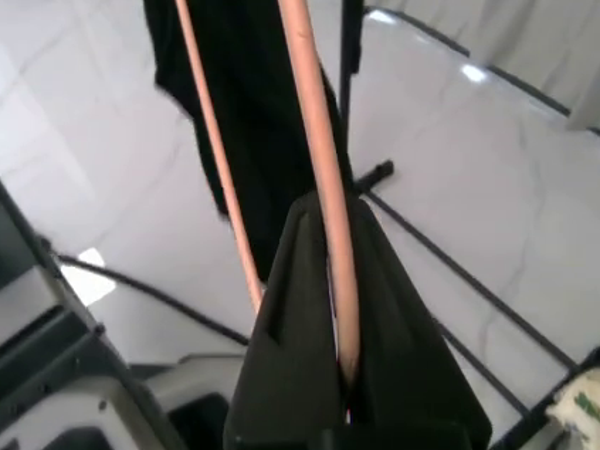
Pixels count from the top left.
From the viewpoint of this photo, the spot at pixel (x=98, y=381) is 0.40 m away.
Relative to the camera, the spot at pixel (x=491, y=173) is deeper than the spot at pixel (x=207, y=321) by 0.24 m.
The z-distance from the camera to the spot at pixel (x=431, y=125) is 1.53 m.
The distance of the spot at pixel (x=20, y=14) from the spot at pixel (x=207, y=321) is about 1.78 m.
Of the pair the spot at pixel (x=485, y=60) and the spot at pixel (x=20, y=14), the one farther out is the spot at pixel (x=20, y=14).
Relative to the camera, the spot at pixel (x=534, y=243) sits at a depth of 1.27 m.
